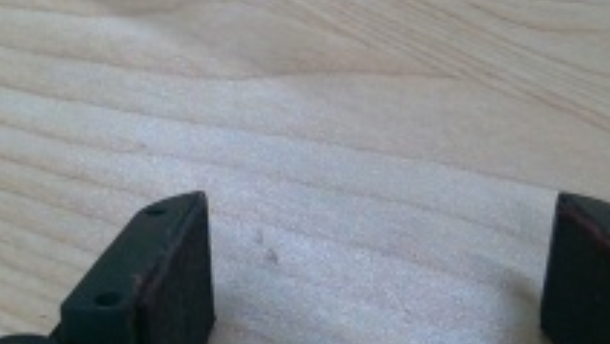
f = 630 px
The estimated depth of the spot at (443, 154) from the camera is 123 mm.
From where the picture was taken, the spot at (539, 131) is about 126 mm away.
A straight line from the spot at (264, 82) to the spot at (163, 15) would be 31 mm long.
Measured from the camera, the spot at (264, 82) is 135 mm away.
